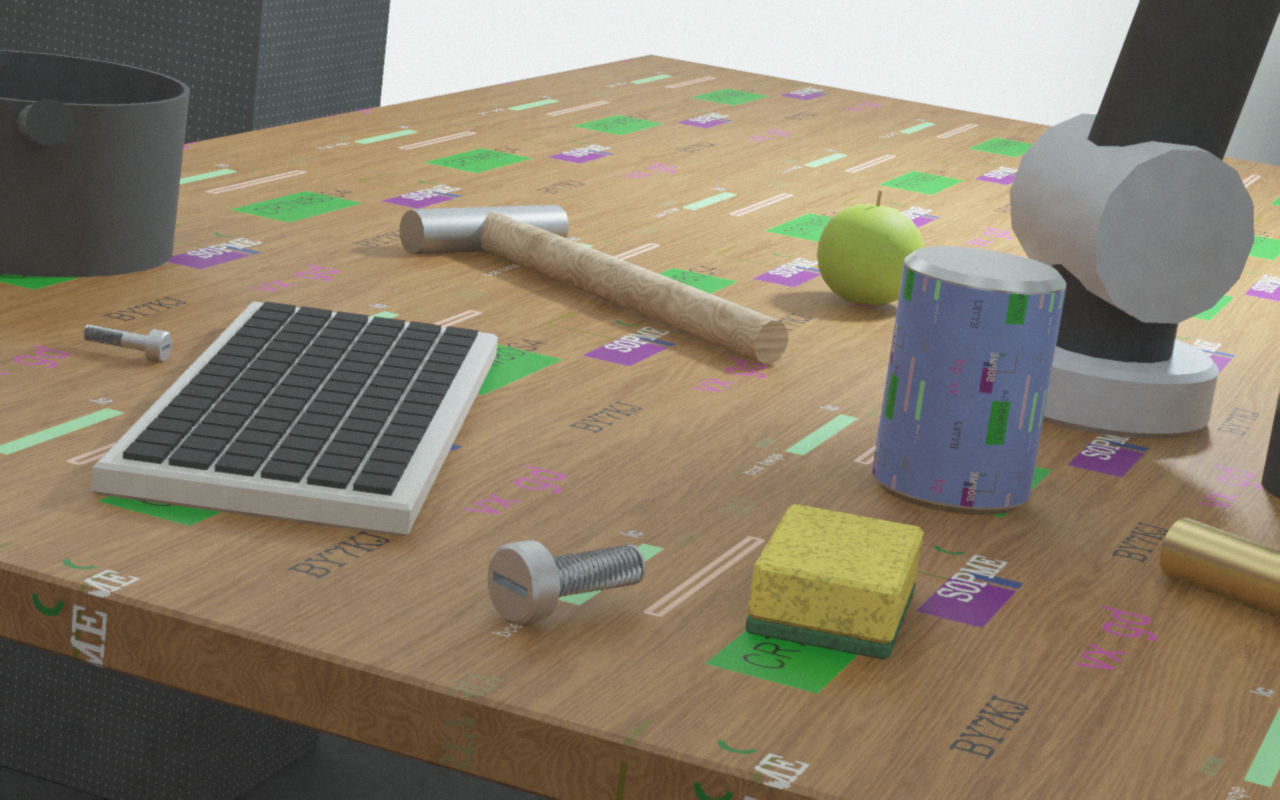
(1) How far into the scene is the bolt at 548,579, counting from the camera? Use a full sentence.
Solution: The distance between the lens and the bolt at 548,579 is 36.4 inches.
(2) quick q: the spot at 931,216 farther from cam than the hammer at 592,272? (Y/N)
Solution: Y
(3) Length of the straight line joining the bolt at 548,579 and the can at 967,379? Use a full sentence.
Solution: The segment joining the bolt at 548,579 and the can at 967,379 has a length of 10.9 inches.
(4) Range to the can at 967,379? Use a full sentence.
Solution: Looking through the camera, the can at 967,379 is about 44.2 inches away.
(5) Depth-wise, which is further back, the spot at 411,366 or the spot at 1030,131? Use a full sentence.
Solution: Of the spot at 411,366 and the spot at 1030,131, the camera is farther from the spot at 1030,131.
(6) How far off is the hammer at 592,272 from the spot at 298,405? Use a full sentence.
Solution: The spot at 298,405 and the hammer at 592,272 sit about 14.5 inches from each other.
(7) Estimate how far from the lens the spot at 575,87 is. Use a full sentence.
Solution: In camera coordinates, the spot at 575,87 has a depth of 89.4 inches.
